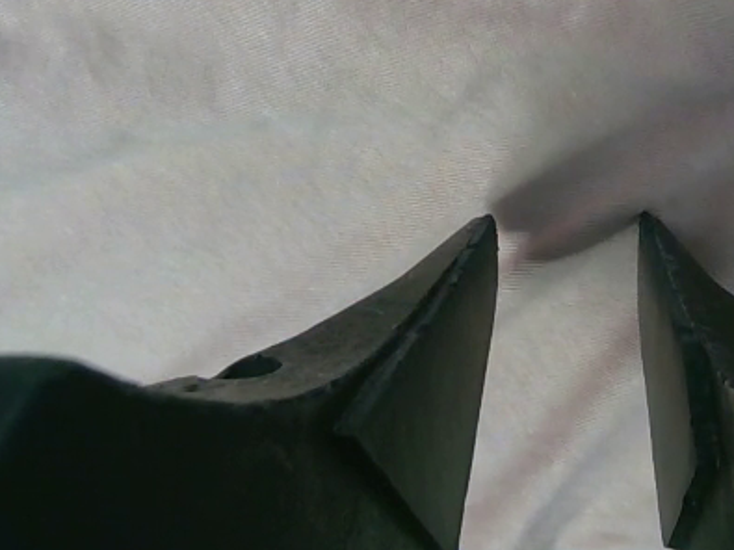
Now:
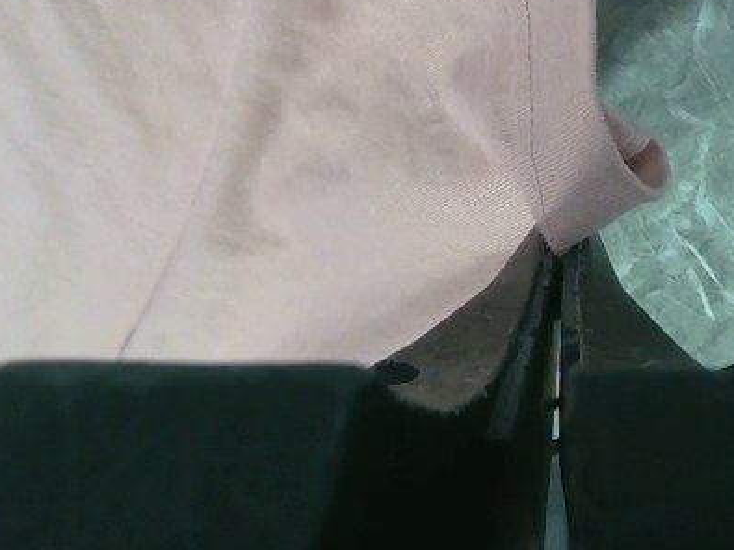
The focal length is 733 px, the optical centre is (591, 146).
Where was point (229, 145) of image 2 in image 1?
hidden
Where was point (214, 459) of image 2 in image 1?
on the gripper
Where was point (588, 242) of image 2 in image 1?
on the gripper
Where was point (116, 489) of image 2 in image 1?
on the gripper
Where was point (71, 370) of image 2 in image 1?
on the gripper
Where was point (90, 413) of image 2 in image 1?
on the gripper
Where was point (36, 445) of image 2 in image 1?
on the gripper
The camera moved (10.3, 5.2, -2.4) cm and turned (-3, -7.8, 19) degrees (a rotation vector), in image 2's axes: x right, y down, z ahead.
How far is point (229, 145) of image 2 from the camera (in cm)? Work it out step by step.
In image 1: hidden, so can't triangulate
Estimated depth ≈ 20.9 cm
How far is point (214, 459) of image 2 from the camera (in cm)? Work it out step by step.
In image 1: it moves with the camera, so can't triangulate
Estimated depth ≈ 3.1 cm
